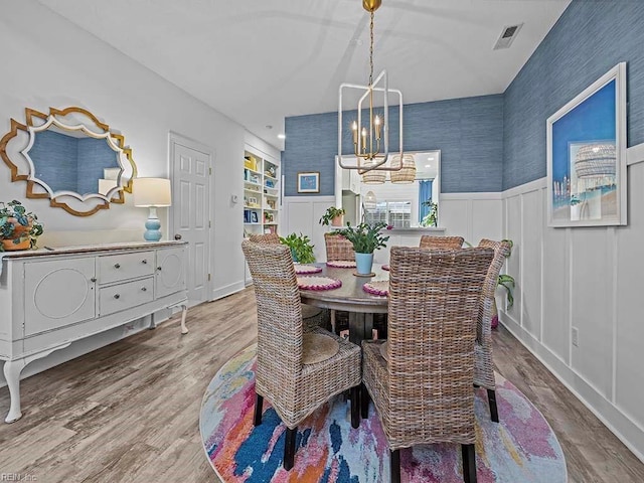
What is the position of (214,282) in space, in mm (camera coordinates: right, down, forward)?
(-1510, 574, 4527)

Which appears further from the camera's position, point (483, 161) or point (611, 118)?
point (483, 161)

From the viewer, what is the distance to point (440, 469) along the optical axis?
1.41 m

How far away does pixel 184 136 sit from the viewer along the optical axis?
3.84m

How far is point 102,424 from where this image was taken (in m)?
1.73

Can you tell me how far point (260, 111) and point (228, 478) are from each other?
422cm

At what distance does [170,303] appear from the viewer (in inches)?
117

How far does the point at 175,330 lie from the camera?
323cm

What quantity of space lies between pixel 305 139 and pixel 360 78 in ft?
4.39

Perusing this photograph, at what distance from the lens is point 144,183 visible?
3.01 m

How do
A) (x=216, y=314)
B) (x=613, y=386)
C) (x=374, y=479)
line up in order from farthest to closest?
(x=216, y=314) → (x=613, y=386) → (x=374, y=479)

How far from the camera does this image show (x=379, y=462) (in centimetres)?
145

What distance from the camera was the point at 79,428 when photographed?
5.55 feet

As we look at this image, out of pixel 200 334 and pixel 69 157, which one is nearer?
pixel 69 157

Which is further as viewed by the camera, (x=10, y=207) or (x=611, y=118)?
(x=10, y=207)

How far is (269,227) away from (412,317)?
5.54 meters

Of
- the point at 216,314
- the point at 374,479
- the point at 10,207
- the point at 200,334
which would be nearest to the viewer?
the point at 374,479

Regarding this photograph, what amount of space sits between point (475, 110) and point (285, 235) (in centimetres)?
297

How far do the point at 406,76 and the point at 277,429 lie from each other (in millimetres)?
3454

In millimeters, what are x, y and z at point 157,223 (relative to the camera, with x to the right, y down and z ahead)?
(-1568, -168, 3062)

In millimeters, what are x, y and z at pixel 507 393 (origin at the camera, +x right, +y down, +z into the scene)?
(1186, 974, 2053)

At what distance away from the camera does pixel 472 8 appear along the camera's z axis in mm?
2346

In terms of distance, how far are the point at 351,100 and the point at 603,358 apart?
3.55 metres
